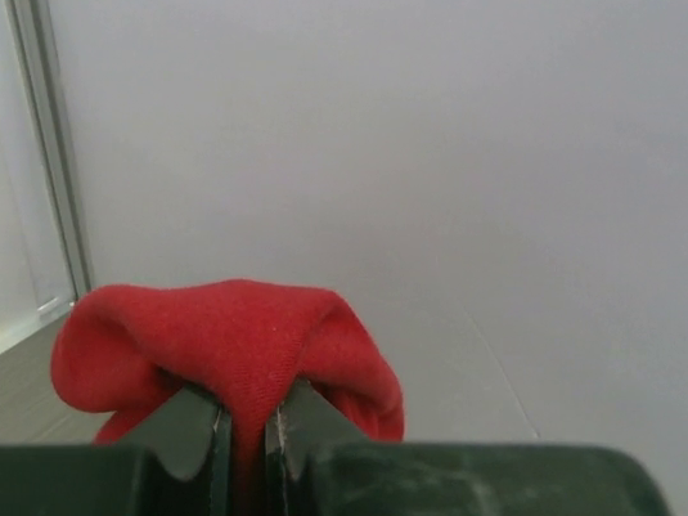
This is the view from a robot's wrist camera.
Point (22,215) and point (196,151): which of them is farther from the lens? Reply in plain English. It would be point (22,215).
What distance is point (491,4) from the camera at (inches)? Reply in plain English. Approximately 12.2 inches.
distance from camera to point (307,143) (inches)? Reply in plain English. Looks like 16.2 inches.
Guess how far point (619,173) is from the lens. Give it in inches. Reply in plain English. Around 12.4 inches.
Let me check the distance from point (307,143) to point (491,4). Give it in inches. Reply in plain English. Estimated: 6.0 inches.
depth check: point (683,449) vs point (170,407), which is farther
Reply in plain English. I'd go with point (683,449).
